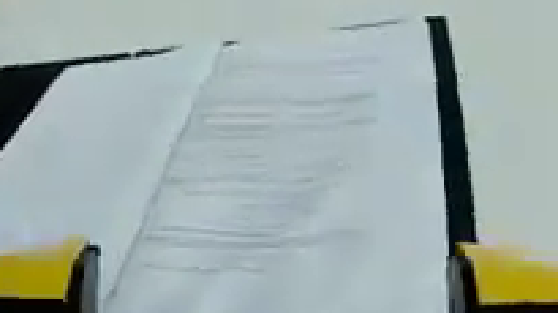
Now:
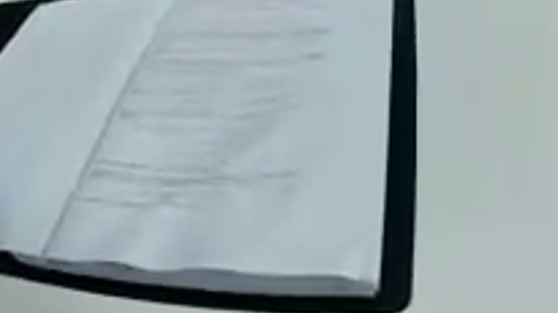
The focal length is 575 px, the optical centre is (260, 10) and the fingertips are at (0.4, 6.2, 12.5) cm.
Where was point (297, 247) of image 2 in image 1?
[366, 304]
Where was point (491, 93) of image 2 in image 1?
[537, 151]
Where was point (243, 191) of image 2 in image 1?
[307, 253]
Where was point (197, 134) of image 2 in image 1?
[252, 198]
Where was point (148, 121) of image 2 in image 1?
[200, 186]
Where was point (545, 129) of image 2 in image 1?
out of view
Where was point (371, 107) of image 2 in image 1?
[424, 167]
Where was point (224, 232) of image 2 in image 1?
[291, 293]
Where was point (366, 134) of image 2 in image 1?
[421, 193]
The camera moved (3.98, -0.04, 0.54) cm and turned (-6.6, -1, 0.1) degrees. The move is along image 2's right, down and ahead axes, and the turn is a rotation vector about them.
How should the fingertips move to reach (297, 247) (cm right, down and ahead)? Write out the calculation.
Match in image 1: (366, 304)
Lens distortion: too large to triangulate
Estimated depth ≈ 25.6 cm
Right of the camera ≈ 1.8 cm
Down from the camera ≈ 11.2 cm
Offset = (right, down, depth) - fingertips = (1.8, 11.2, 25.6) - (0.4, 6.2, 12.5) = (1.4, 5.0, 13.1) cm
If I closed now, would that point be between the fingertips? no
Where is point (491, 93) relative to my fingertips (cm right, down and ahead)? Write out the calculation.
Match in image 1: (537, 151)
Lens distortion: too large to triangulate
Estimated depth ≈ 32.2 cm
Right of the camera ≈ 13.8 cm
Down from the camera ≈ 5.0 cm
Offset = (right, down, depth) - fingertips = (13.8, 5.0, 32.2) - (0.4, 6.2, 12.5) = (13.4, -1.2, 19.7) cm
If I closed now, would that point be between the fingertips? no
